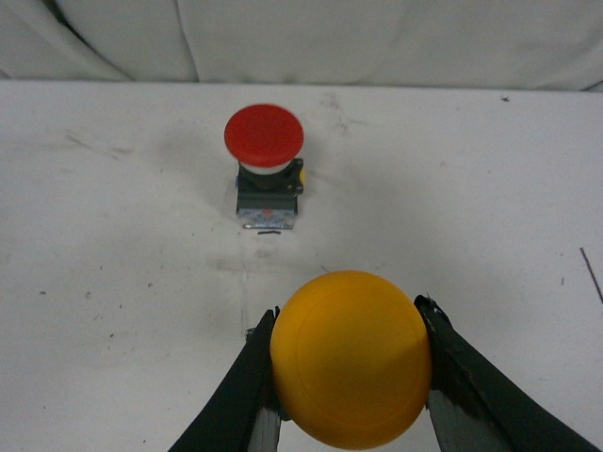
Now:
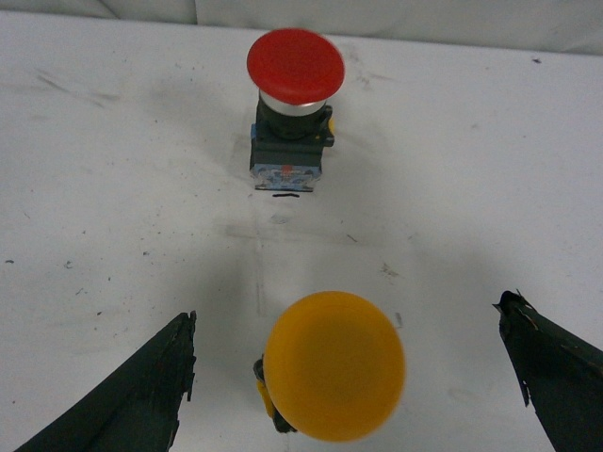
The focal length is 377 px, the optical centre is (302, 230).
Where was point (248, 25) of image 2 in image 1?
[243, 81]
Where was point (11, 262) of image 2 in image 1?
[44, 293]
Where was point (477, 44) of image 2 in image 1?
[448, 87]
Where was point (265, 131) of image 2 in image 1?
[245, 183]
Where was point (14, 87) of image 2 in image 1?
[48, 145]
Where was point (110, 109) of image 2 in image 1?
[124, 161]
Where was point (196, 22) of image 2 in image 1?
[198, 80]
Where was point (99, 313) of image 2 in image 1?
[112, 335]
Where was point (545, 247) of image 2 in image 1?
[503, 274]
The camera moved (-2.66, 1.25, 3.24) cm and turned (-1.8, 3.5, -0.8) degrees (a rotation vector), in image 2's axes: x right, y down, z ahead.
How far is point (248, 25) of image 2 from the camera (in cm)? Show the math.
In image 1: (243, 81)
Lens distortion: small
Without the rotation = (243, 81) rotated by (1.8, -3.5, 0.8) degrees = (220, 64)
Shift in y = 64 - 25 = 39 px
Pixels from centre = 64 - 230 = -166 px
Depth = (focal length · move down - pixels from centre · move ahead) / shift = (377 · 1.25 - (-166) · 3.24) / 39 = (471.25 - (-537.84)) / 39 = 1009.09 / 39 = 25.9 cm
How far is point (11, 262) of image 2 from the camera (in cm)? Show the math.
In image 1: (44, 293)
Lens distortion: small
Without the rotation = (44, 293) rotated by (1.8, -3.5, 0.8) degrees = (9, 280)
Shift in y = 280 - 262 = 18 px
Pixels from centre = 280 - 230 = 50 px
Depth = (focal length · move down - pixels from centre · move ahead) / shift = (377 · 1.25 - 50 · 3.24) / 18 = (471.25 - 162) / 18 = 309.25 / 18 = 17.2 cm
